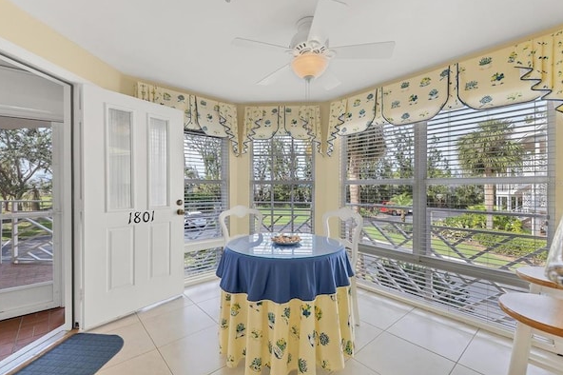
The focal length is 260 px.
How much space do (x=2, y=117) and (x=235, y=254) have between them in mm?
2577

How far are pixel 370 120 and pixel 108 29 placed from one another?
2.55 metres

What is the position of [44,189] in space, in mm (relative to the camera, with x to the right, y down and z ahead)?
(-2427, 23, 2585)

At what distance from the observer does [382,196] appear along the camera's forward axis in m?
3.04

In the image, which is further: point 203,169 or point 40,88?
point 203,169

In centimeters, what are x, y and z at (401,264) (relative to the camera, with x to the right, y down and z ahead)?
(134, 85, 293)

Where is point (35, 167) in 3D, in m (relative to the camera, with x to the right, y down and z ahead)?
(-2.47, -0.21, 2.53)

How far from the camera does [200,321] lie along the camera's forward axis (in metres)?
2.40

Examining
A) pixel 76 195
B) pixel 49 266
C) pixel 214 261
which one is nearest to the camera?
pixel 76 195

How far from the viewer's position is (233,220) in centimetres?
361

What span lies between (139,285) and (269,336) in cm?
157

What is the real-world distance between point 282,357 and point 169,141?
2.27m

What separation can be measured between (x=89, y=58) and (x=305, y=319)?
2737 mm

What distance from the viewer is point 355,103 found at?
307cm

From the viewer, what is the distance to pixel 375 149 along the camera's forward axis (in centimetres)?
311

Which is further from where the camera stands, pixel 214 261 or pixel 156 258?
pixel 214 261

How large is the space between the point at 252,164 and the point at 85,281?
2249 millimetres

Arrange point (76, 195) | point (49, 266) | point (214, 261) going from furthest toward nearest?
point (214, 261)
point (49, 266)
point (76, 195)

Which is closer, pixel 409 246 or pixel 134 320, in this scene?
pixel 134 320

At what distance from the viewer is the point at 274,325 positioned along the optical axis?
5.17 feet

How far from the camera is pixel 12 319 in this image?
7.74 feet

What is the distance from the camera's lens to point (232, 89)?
3045mm

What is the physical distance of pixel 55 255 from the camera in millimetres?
2618
